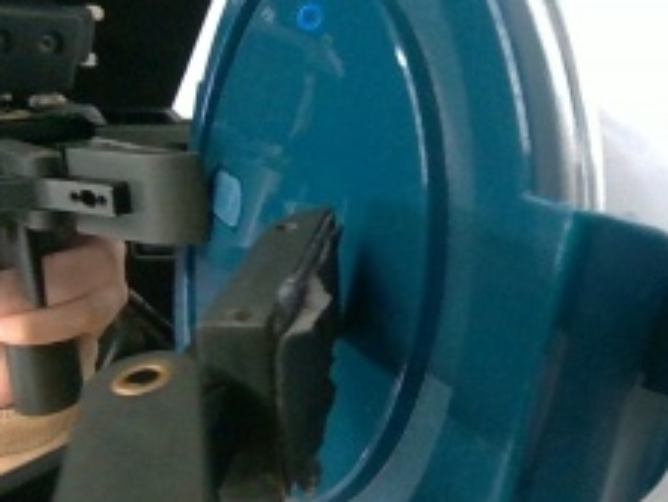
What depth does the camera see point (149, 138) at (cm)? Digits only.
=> 23.8
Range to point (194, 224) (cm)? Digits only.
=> 18.5
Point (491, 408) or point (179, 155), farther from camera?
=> point (179, 155)
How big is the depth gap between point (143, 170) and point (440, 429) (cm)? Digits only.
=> 8.7
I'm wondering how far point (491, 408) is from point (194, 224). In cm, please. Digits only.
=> 12.7
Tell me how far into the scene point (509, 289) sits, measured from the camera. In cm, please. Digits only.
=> 7.1
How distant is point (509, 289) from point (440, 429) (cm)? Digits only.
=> 2.3
